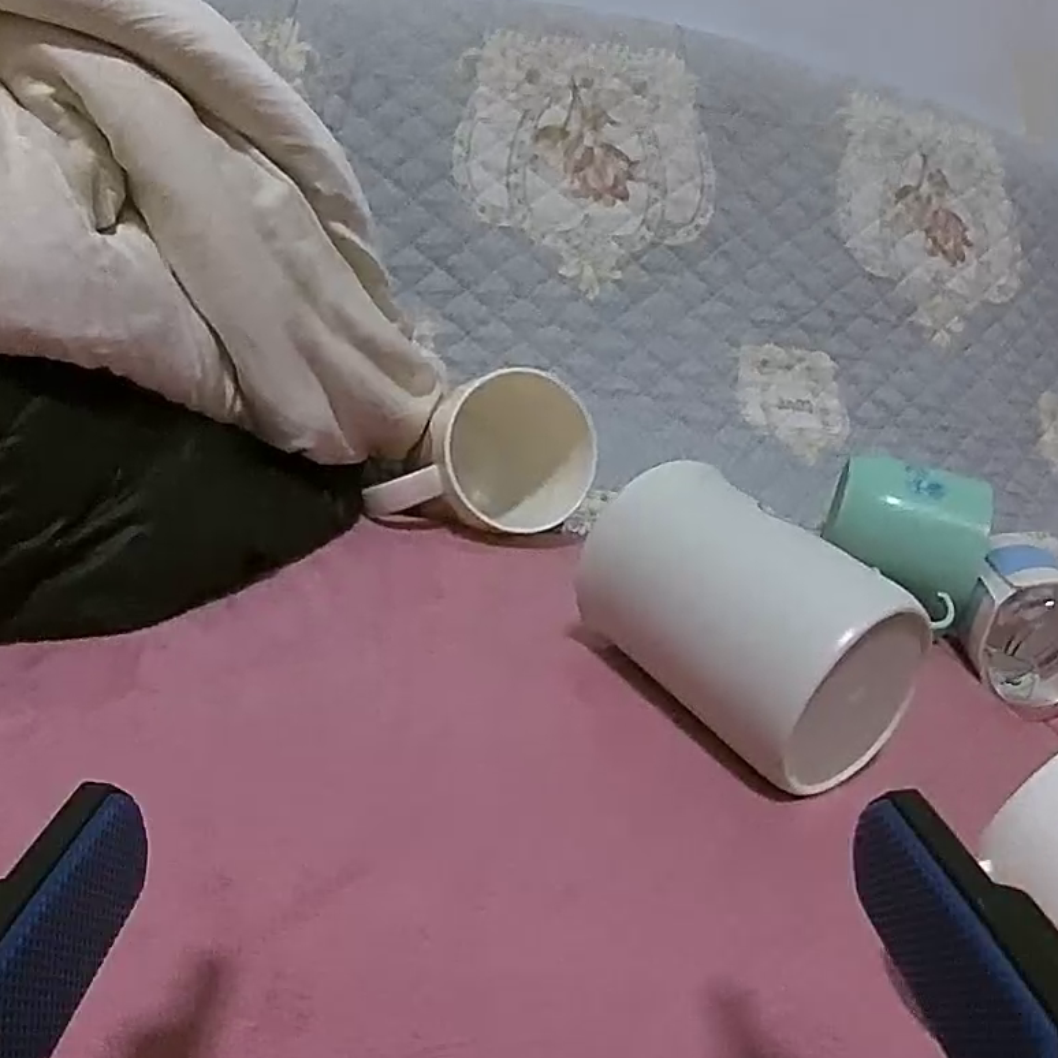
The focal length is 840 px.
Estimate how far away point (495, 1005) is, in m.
0.16
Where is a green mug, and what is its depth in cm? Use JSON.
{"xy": [906, 510], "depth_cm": 43.0}
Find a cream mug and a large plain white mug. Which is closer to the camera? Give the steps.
Cream mug: at (511, 457), depth ≈ 43.2 cm
Large plain white mug: at (749, 625), depth ≈ 25.3 cm
Comparison: 25.3 < 43.2
Answer: large plain white mug
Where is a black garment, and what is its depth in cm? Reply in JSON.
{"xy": [47, 498], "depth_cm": 26.3}
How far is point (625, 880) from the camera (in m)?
0.21
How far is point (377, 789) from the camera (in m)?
0.23
